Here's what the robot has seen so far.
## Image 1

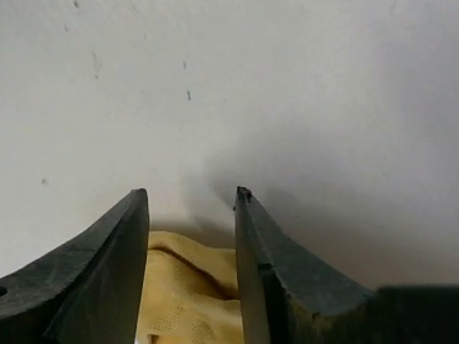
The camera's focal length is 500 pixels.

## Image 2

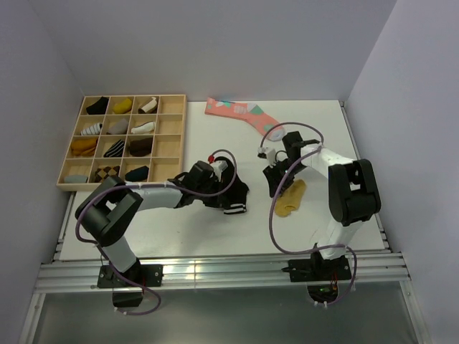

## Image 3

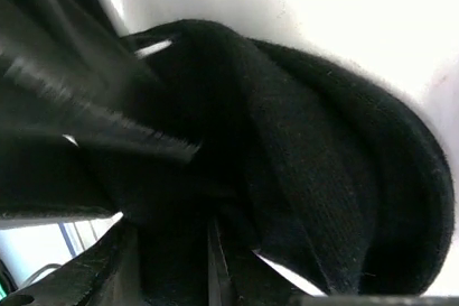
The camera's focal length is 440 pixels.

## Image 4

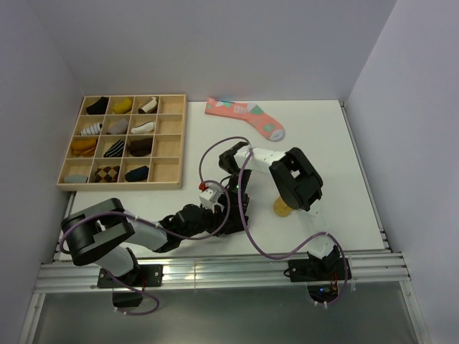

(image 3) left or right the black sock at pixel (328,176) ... right
